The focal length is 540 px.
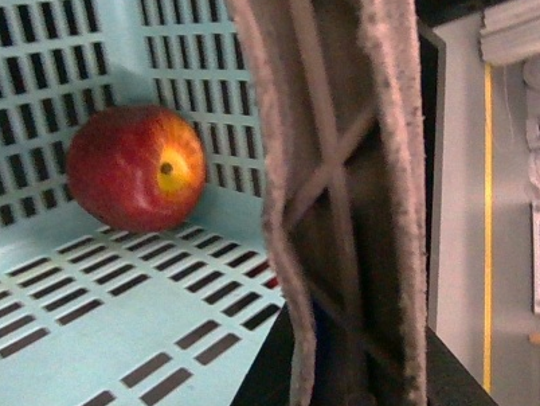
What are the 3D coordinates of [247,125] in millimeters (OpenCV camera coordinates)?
(-12, -42, 295)

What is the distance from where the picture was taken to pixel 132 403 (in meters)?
0.22

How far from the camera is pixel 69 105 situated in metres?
0.32

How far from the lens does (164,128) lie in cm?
29.8

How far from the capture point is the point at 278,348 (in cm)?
8.2

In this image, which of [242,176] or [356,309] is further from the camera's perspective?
[242,176]

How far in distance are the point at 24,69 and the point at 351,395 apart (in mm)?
293

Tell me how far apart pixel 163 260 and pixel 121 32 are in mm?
142

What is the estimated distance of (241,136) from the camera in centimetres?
30.3

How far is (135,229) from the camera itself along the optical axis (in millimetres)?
311

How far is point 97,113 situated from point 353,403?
0.27m

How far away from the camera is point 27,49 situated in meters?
0.30

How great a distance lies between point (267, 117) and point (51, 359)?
216 millimetres

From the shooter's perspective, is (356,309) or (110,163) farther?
(110,163)

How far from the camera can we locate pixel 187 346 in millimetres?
249

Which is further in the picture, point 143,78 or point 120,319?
point 143,78

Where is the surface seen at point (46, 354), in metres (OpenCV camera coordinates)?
(-0.101, 0.068, 0.248)
